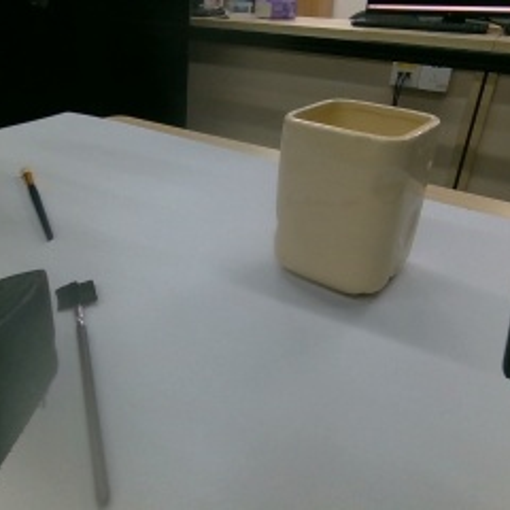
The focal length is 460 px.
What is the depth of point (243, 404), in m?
0.228
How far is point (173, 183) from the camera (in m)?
0.475
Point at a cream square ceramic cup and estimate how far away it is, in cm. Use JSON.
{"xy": [358, 145], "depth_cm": 25.7}
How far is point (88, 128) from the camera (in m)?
0.646
